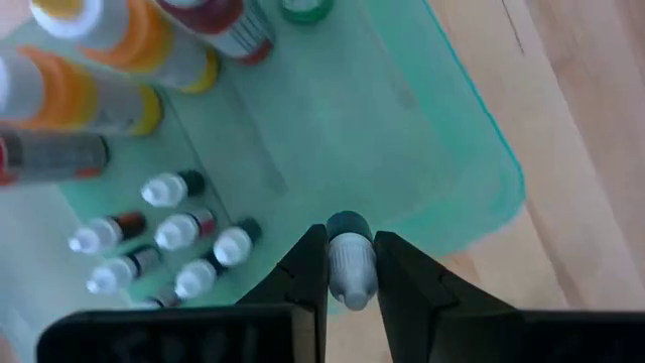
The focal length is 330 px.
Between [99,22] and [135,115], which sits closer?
[99,22]

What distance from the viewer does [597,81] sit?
20.0 centimetres

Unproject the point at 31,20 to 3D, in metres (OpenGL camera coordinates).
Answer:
(-0.190, 0.106, -0.209)

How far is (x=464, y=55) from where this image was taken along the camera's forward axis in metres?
0.199

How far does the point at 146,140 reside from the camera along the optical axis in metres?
0.214

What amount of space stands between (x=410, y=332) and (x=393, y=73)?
168mm

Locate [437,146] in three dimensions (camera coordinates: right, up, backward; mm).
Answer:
(71, 24, -205)

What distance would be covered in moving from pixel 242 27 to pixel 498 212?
0.601ft

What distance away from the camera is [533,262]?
0.686ft

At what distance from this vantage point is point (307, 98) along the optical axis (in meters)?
0.206

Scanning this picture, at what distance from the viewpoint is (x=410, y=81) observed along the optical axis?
201 millimetres

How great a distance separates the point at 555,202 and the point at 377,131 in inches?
4.79

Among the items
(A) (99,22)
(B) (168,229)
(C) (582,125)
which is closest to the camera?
(A) (99,22)

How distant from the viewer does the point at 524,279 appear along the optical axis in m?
0.211

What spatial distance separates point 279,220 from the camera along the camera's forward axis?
215 millimetres

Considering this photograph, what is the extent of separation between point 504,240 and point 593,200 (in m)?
0.060

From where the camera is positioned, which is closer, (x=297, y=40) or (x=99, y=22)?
(x=99, y=22)

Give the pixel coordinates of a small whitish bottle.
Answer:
(351, 271)
